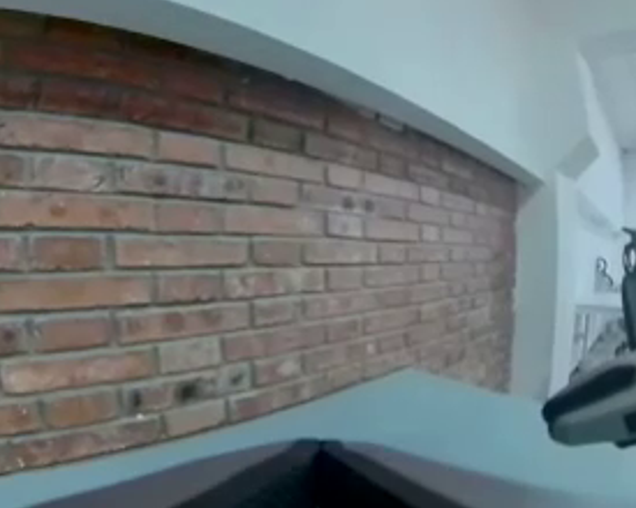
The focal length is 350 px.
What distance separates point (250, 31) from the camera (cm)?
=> Estimated at 47.0 centimetres.
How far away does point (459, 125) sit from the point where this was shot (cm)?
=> The camera is 86.0 centimetres from point (459, 125).
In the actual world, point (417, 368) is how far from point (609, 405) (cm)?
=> approx 77.7 centimetres
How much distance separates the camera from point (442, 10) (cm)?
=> Depth: 83.6 centimetres.
